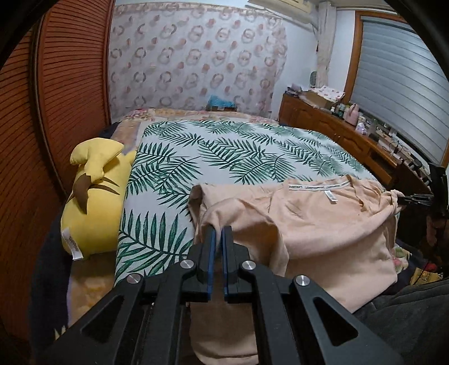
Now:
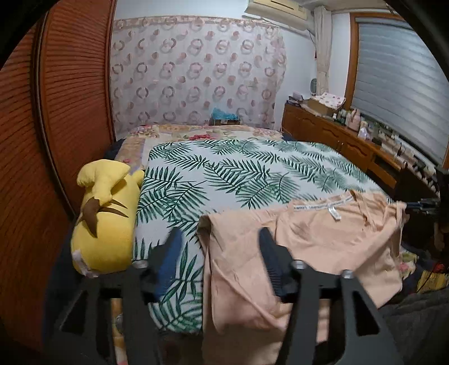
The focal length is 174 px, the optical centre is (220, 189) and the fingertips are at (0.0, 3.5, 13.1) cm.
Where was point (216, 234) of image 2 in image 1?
[207, 204]
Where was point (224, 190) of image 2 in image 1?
[218, 166]
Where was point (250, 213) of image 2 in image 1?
[244, 187]
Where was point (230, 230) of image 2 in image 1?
[223, 201]
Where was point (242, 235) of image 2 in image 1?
[234, 207]
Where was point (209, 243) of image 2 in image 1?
[199, 214]
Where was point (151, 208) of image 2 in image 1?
[142, 181]
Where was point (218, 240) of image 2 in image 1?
[209, 210]
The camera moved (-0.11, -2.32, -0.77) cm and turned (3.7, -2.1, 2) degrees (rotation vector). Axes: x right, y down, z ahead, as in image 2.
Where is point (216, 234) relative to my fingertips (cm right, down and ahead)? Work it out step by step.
In image 1: (207, 204)
Lens distortion: too large to triangulate
Depth by eye ~ 20.6 cm
Right of the camera = (x - centre x) * depth / focal length = (216 - 220) * 20.6 / 174 = -0.5 cm
Down from the camera = (y - centre y) * depth / focal length = (234 - 189) * 20.6 / 174 = 5.3 cm
Offset = (right, down, depth) - fingertips = (-0.5, 5.3, 20.6) - (0.0, 3.5, 13.1) = (-0.5, 1.8, 7.5) cm
Is that point where the fingertips would close? no
